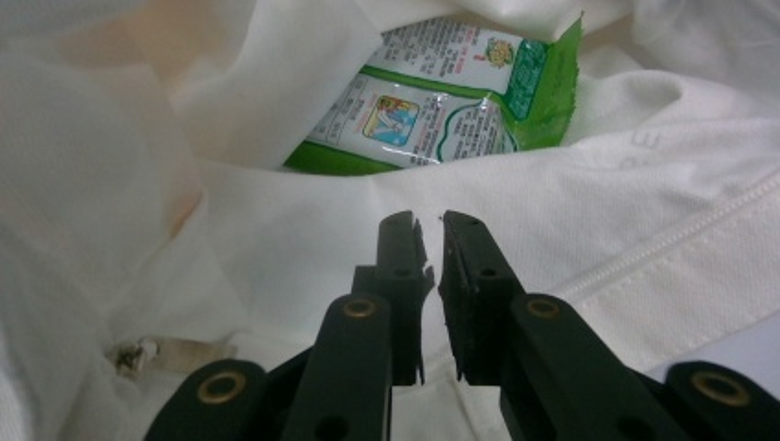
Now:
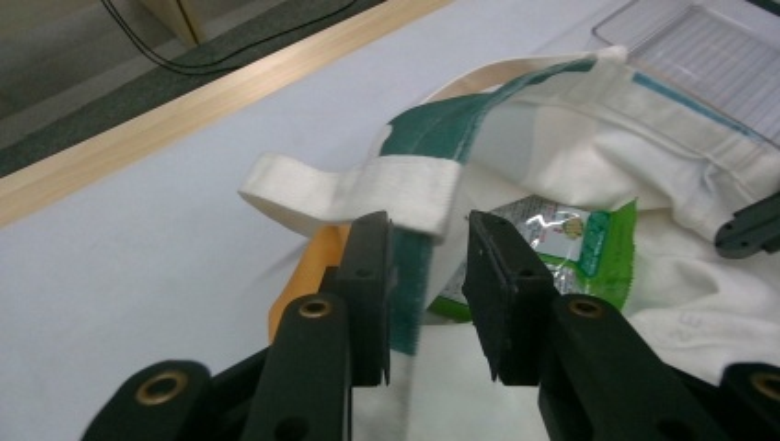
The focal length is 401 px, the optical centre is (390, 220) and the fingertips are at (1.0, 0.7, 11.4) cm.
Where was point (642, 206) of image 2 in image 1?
[591, 23]
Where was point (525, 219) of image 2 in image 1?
[436, 46]
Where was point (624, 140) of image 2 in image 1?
out of view
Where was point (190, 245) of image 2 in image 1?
out of view
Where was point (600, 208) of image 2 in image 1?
[536, 32]
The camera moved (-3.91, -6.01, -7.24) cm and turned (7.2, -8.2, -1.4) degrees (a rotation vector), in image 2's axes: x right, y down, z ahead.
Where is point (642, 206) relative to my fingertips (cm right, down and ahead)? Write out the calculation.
Same point in image 1: (591, 23)
Lens distortion: small
Corrected for the turn = (591, 23) rotated by (-7.2, 8.2, 1.4) degrees = (660, 74)
Disparity in y = 74 - 206 = -132 px
Pixels from centre = 74 - 220 = -146 px
Depth = (focal length · move down - pixels from centre · move ahead) / disparity = (401 · (-6.01) - (-146) · (-7.24)) / (-132) = (-2410.01 - 1057.04) / (-132) = -3467.05 / (-132) = 26.3 cm
Right of the camera ≈ 16.7 cm
Down from the camera ≈ -0.9 cm
From the fingertips = (right, down, depth) - fingertips = (16.7, -0.9, 26.3) - (1.0, 0.7, 11.4) = (15.7, -1.6, 14.9) cm
Between the fingers? no
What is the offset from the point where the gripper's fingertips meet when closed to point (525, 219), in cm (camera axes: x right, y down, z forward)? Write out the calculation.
Same point in image 1: (436, 46)
Lens distortion: small
Corrected for the turn = (436, 46) rotated by (-7.2, 8.2, 1.4) degrees = (496, 101)
Disparity in y = 101 - 219 = -118 px
Pixels from centre = 101 - 220 = -119 px
Depth = (focal length · move down - pixels from centre · move ahead) / disparity = (401 · (-6.01) - (-119) · (-7.24)) / (-118) = (-2410.01 - 861.56) / (-118) = -3271.57 / (-118) = 27.7 cm
Right of the camera = (x - centre x) · depth / focal length = (525 - 390) · 27.7 / 401 = 9.3 cm
Down from the camera = (y - centre y) · depth / focal length = (219 - 220) · 27.7 / 401 = -0.1 cm
From the fingertips = (right, down, depth) - fingertips = (9.3, -0.1, 27.7) - (1.0, 0.7, 11.4) = (8.3, -0.8, 16.3) cm
Between the fingers? no
